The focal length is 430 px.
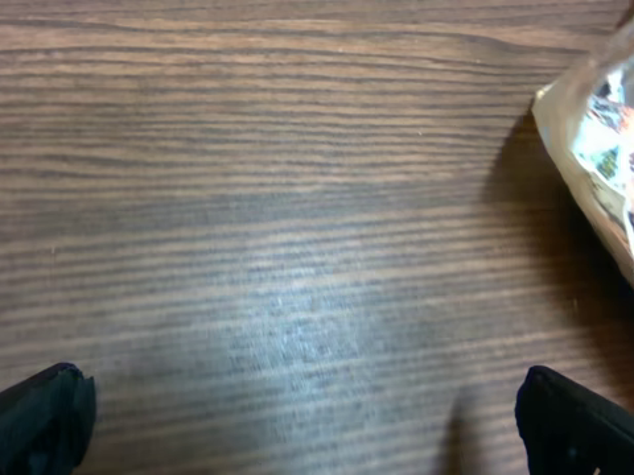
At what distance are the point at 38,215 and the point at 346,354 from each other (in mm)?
91

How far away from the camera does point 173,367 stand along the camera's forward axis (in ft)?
0.34

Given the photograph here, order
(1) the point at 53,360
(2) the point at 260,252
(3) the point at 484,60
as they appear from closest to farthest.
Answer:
(1) the point at 53,360 < (2) the point at 260,252 < (3) the point at 484,60

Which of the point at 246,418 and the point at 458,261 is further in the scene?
the point at 458,261

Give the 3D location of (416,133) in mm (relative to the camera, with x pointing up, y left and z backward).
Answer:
(36, -35, -152)

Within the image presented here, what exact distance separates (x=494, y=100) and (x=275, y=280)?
112 millimetres

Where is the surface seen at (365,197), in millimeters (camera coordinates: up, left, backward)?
(13, -15, -137)

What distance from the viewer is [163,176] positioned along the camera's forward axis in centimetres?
12.5

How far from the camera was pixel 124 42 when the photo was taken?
0.14 meters

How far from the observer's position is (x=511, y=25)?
18.9cm

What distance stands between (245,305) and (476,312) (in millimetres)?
68

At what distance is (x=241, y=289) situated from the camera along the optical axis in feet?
0.38

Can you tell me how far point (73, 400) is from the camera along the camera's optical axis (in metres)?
0.09

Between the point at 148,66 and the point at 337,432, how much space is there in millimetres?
127

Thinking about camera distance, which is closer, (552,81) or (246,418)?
(246,418)

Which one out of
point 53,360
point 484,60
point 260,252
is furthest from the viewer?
point 484,60

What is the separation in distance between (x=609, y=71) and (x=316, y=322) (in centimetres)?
12.2

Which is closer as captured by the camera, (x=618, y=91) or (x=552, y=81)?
(x=618, y=91)

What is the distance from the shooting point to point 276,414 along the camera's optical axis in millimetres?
105

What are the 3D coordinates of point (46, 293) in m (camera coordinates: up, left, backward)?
(-0.014, 0.069, -0.105)

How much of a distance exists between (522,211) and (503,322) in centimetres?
4.1

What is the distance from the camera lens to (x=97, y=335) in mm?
103

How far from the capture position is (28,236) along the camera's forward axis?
0.358ft
